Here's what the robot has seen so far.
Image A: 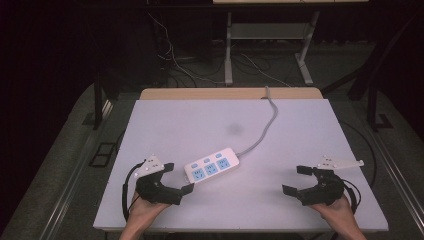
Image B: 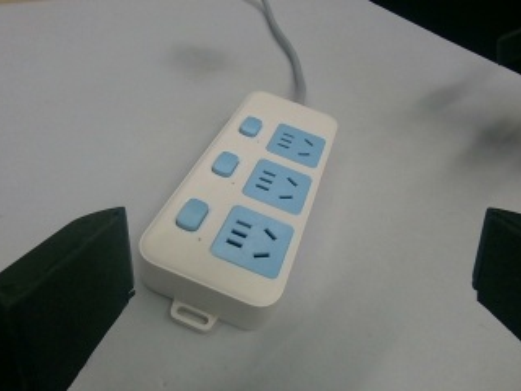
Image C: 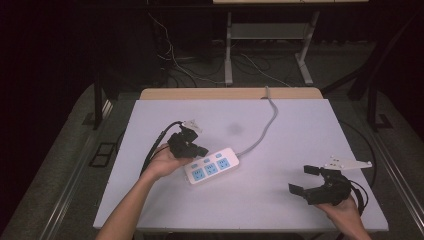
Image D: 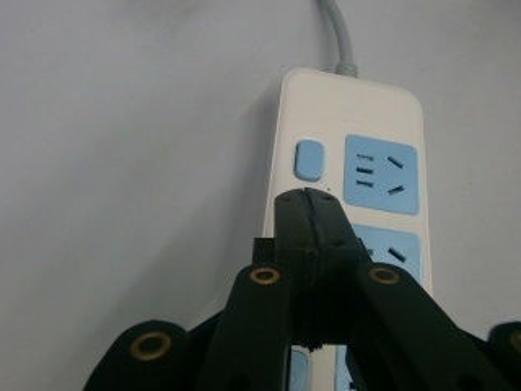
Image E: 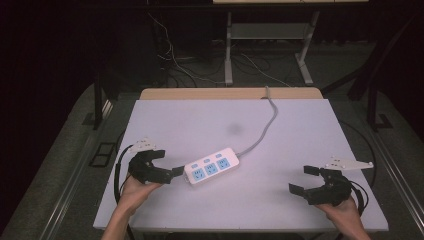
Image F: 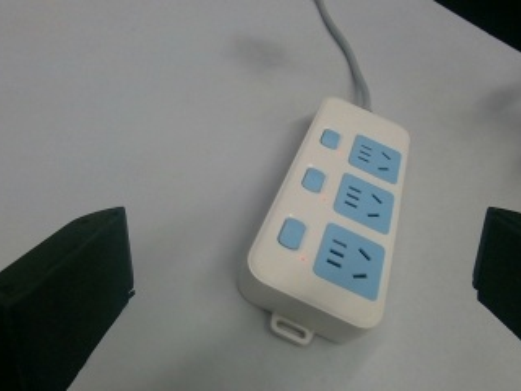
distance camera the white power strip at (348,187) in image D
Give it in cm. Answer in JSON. {"value_cm": 14.7}
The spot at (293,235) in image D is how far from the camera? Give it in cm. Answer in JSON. {"value_cm": 8.1}
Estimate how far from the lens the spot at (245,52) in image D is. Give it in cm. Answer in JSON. {"value_cm": 20.3}
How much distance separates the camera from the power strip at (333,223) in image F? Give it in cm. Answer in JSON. {"value_cm": 19.0}
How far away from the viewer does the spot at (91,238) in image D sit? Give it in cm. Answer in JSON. {"value_cm": 15.5}
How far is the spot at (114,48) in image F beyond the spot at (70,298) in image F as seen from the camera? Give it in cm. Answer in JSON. {"value_cm": 22.2}
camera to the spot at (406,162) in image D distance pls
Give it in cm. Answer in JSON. {"value_cm": 15.5}
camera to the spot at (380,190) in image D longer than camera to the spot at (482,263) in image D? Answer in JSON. {"value": false}
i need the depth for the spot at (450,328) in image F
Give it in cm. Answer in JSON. {"value_cm": 19.8}
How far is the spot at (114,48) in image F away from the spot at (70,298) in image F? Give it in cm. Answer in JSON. {"value_cm": 27.4}
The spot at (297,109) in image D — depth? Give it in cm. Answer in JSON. {"value_cm": 15.9}
